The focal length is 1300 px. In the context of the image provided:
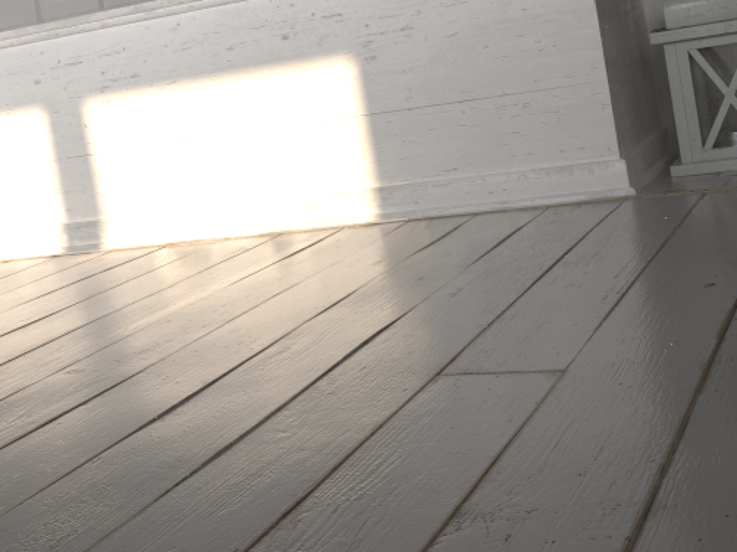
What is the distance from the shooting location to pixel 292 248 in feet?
9.15

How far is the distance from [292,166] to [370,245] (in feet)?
1.55

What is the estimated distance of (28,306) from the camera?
8.47ft

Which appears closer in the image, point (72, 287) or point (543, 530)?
point (543, 530)

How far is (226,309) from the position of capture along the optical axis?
2.23 meters

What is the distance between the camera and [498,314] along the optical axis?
1.88 m

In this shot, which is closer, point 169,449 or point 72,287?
point 169,449

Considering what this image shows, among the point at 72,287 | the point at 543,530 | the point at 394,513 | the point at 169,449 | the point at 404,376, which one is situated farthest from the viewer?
the point at 72,287

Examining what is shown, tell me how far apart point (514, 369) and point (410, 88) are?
143 cm

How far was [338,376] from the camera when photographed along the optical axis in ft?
5.49

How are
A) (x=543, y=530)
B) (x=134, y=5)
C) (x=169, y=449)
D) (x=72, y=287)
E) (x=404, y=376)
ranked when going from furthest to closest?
(x=134, y=5) → (x=72, y=287) → (x=404, y=376) → (x=169, y=449) → (x=543, y=530)

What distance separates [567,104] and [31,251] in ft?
4.77

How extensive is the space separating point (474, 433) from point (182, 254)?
1.70 meters

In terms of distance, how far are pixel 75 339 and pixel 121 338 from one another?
0.10 metres

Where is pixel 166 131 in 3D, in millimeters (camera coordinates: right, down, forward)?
(-496, -354, 3163)

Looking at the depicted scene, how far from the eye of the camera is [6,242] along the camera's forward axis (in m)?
3.40

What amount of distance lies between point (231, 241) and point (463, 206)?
0.55m

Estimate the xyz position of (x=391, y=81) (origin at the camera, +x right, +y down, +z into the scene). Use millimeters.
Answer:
(52, -438, 2926)

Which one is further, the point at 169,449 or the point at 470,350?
the point at 470,350

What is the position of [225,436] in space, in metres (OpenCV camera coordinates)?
(-0.16, 0.18, 1.48)

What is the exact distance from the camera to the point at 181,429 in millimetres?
1537

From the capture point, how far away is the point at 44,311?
2.48 meters

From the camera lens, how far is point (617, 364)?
5.03 ft
